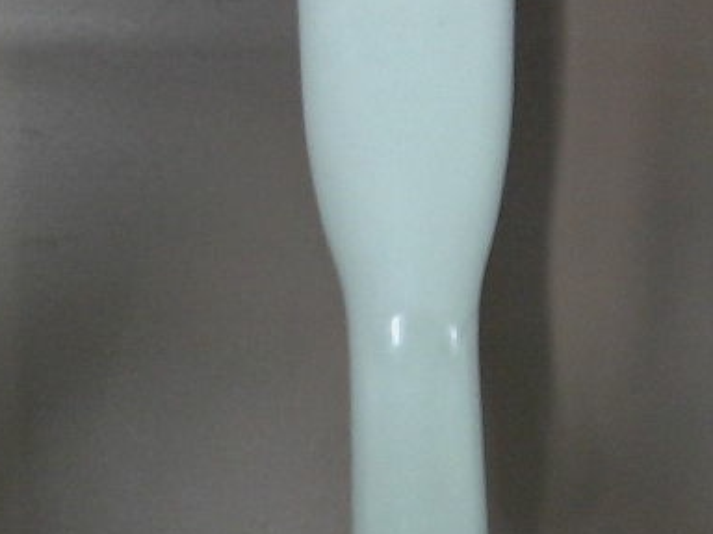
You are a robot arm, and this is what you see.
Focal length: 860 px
**Please tell me the depth of point (125, 97) as seen from the camera. In mm, please. Format: JSON**
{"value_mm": 224}

**how far point (125, 97) from point (361, 141)
In mm, please. Format: JSON**
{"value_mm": 95}

**Please tell me whether point (372, 418) or point (648, 360) is farther from the camera. Format: JSON**
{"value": "point (648, 360)"}

**Which is further into the scene, point (361, 141) or point (710, 101)? Format: JSON**
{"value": "point (710, 101)"}

**How far is point (368, 295) from where the picture was taken in mm? Format: JSON**
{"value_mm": 151}

**Guess how far point (106, 171) is from the lens. In mm, please. Format: JSON**
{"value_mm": 225}

**If you stretched a string from point (368, 295) straight to point (710, 101), how long would it be in mm? Format: JSON**
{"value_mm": 129}

**Tell me how far it is between point (372, 418) and point (106, 171). In mm, please. Format: JSON**
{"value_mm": 116}

